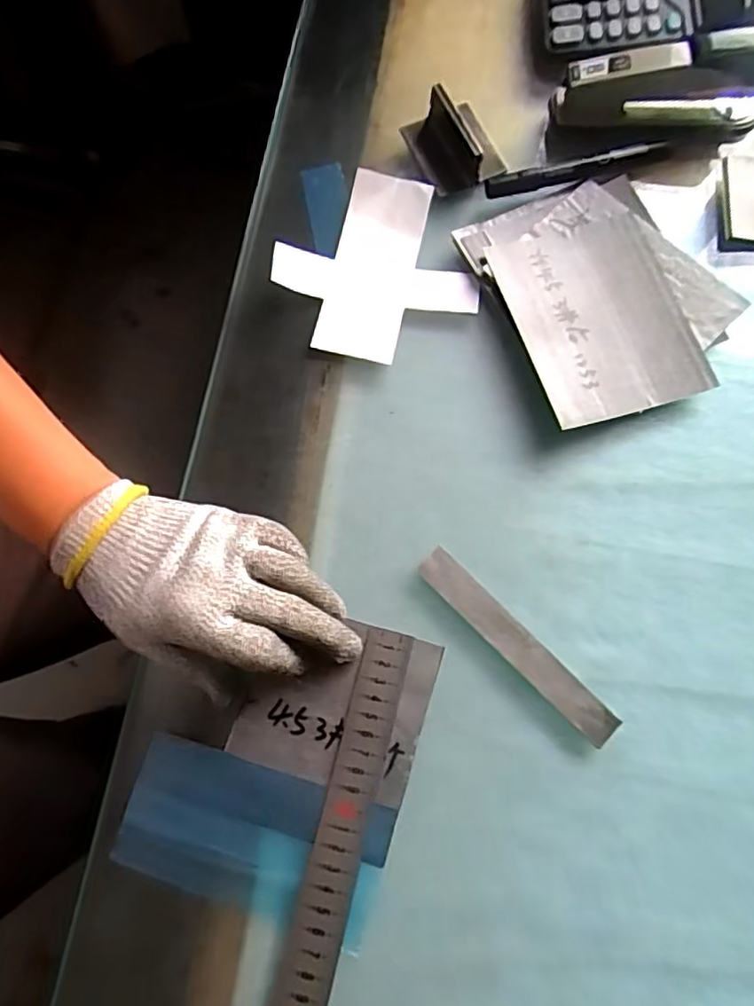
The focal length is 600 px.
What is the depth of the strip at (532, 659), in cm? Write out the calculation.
Opposite edges: (424, 558), (610, 738)
Physical size ≈ 15.4 cm
Size in the image = √((610 − 424)² + (738 − 558)²) = 259 px
Depth = focal length × physical size ÷ size in the image = 600 × 15.4 ÷ 259 = 35.7 cm
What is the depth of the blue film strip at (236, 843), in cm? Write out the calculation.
Opposite edges: (129, 800), (378, 885)
Physical size ≈ 14.5 cm
Size in the image = √((378 − 129)² + (885 − 800)²) = 263 px
Depth = focal length × physical size ÷ size in the image = 600 × 14.5 ÷ 263 = 33.1 cm
